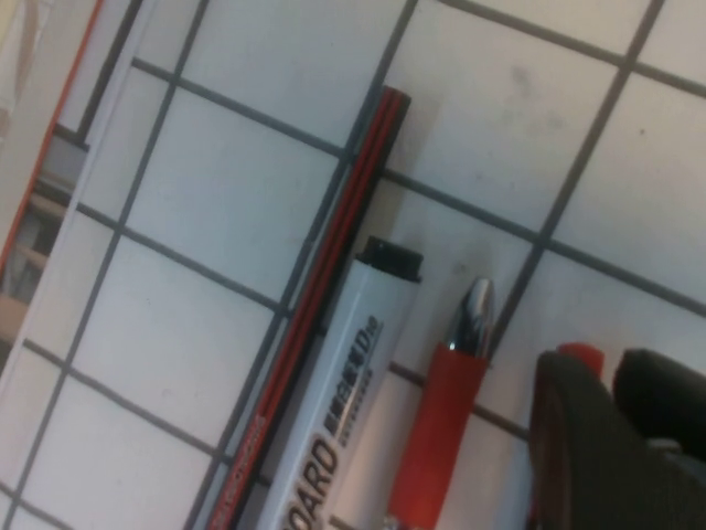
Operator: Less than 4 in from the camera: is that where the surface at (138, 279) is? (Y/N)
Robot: N
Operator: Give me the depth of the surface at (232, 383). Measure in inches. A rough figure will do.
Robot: The distance from the camera to the surface at (232, 383) is 7 in.
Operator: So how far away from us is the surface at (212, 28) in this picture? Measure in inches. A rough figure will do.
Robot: Looking through the camera, the surface at (212, 28) is about 7 in away.
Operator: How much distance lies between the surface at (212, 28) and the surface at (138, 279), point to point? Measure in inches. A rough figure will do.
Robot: Straight-line distance, the surface at (212, 28) to the surface at (138, 279): 3 in.
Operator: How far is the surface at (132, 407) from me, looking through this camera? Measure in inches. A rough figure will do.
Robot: The surface at (132, 407) sits 7 in from the camera.
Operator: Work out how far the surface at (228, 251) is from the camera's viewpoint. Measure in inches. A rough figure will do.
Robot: The range from the camera to the surface at (228, 251) is 7 in.
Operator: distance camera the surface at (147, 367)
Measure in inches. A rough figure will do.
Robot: The photo places the surface at (147, 367) at a depth of 7 in.
